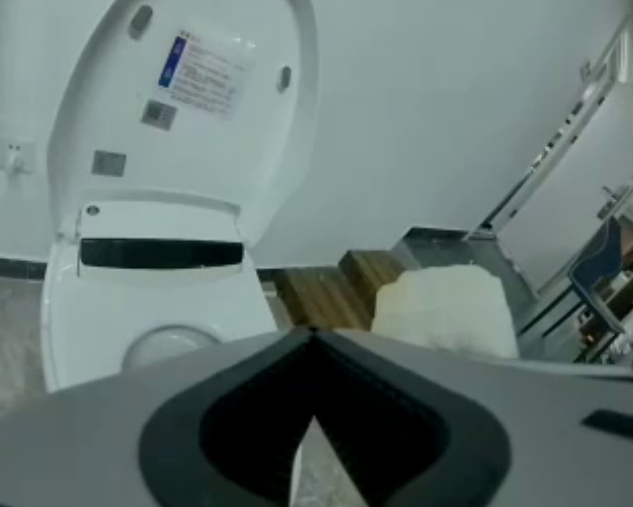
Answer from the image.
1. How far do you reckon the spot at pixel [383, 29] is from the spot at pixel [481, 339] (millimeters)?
roughly 803 mm
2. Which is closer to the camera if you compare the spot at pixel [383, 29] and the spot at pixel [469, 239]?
the spot at pixel [383, 29]
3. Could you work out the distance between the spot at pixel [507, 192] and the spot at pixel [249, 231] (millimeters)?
roughly 2141 mm
